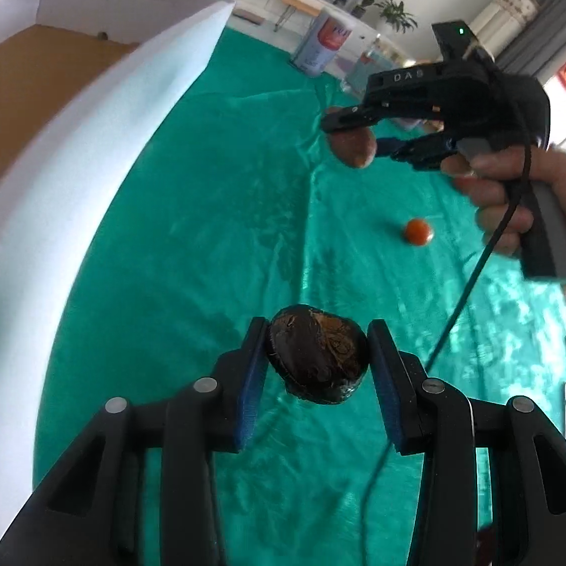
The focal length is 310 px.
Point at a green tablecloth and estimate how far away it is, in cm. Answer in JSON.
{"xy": [220, 227], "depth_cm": 22.8}
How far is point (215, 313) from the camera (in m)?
0.190
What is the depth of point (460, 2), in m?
1.964
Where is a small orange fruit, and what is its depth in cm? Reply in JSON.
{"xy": [417, 231], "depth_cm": 34.6}
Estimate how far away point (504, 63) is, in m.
2.043
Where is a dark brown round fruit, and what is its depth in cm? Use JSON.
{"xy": [317, 358], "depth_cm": 9.1}
